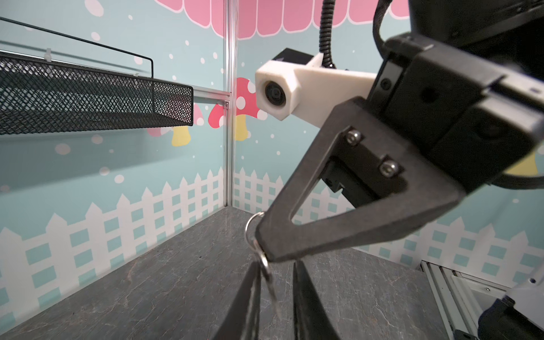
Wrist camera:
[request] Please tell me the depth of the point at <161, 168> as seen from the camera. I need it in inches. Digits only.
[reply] 22.8
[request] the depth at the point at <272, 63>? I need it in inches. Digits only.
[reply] 5.5
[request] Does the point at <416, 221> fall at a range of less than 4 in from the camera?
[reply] Yes.
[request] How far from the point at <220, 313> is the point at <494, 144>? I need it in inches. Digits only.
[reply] 18.4
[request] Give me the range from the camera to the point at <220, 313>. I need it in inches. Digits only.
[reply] 15.1
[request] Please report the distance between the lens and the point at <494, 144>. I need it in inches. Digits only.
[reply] 2.5
